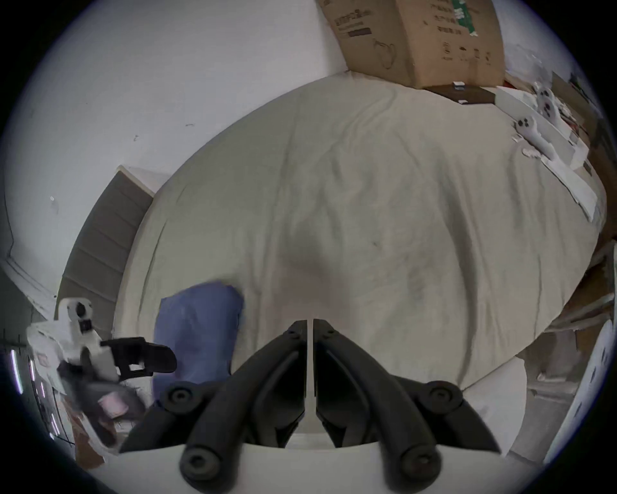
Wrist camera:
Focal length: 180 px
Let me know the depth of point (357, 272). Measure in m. ~0.185m.
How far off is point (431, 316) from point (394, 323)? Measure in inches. ~1.4in.
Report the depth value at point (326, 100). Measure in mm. ~454mm.
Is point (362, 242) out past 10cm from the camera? Yes.
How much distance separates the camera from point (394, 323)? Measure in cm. ~14.7cm.
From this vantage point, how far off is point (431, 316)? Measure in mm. ~135mm.
